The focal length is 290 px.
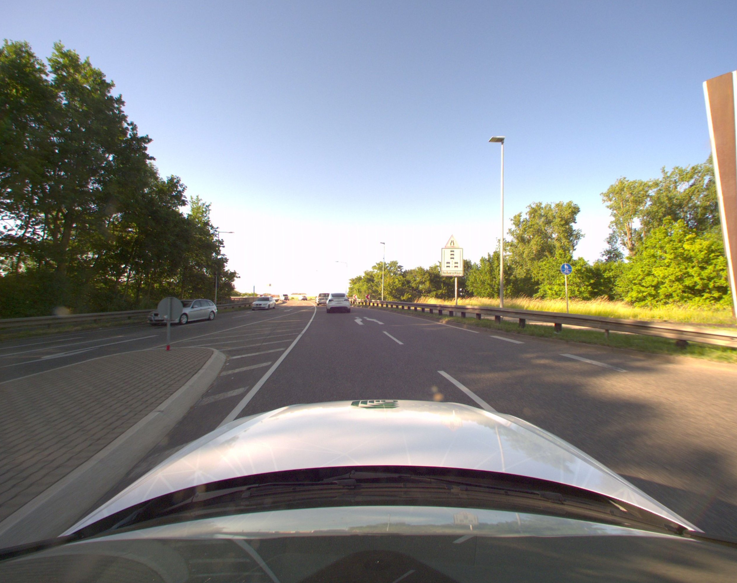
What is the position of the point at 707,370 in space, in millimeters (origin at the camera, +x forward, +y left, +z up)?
(5102, -6122, -1398)

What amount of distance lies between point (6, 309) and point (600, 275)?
67.9 m

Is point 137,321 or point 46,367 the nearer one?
point 46,367

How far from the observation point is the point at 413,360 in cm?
638

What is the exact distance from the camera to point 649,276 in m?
38.6

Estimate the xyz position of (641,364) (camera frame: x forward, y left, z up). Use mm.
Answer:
(5555, -5357, -1421)

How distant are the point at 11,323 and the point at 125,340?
18.1 feet

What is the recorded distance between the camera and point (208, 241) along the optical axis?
2543 centimetres

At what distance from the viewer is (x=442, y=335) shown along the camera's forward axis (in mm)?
9950

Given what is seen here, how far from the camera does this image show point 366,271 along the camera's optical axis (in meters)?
61.1

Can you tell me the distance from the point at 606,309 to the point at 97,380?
1937cm

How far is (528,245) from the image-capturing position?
68171 millimetres

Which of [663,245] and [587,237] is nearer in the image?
[663,245]

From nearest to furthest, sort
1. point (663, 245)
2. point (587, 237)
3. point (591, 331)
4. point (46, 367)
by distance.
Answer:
1. point (46, 367)
2. point (591, 331)
3. point (663, 245)
4. point (587, 237)

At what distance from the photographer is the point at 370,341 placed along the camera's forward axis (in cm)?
913

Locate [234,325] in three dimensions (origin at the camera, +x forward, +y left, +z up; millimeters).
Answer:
(14611, 6844, -1741)

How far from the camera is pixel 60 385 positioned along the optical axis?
14.8 ft

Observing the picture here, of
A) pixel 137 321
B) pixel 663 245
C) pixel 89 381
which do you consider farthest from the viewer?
pixel 663 245

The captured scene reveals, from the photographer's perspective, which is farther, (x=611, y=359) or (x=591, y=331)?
(x=591, y=331)

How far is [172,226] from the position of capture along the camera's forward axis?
17.7 metres

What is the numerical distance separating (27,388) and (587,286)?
57.1 metres

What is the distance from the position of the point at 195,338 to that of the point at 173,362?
493cm

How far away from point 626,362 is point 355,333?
7738 mm
